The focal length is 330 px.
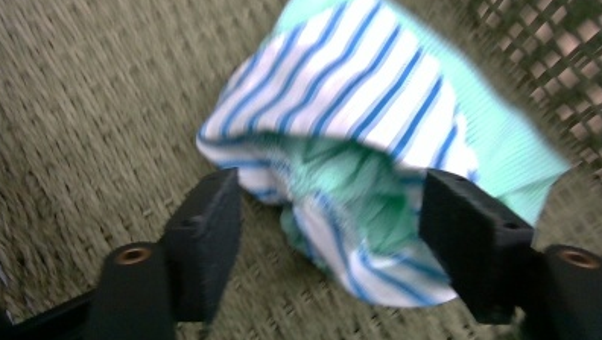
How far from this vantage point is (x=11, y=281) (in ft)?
0.504

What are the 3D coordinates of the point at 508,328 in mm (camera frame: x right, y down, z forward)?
(105, 80, 164)

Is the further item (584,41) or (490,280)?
(584,41)

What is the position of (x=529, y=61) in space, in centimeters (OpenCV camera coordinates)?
(12.5, -6.0, 17.9)

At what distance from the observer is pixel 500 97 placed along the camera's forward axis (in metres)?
0.191

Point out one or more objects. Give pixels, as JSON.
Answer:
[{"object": "cloth", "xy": [345, 132]}]

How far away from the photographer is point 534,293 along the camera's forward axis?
0.204 ft

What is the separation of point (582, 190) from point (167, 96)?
0.234 metres

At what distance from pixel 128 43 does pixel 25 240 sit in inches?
4.48

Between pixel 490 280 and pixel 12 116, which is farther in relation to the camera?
pixel 12 116

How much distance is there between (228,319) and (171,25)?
0.162m

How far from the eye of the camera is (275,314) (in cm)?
15.9

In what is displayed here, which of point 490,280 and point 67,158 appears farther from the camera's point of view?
point 67,158

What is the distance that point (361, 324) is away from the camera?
160 millimetres

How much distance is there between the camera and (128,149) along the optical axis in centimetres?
17.1

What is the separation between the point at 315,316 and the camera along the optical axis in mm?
160

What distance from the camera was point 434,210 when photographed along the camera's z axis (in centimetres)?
9.1

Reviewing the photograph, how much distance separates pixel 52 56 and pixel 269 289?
171 millimetres
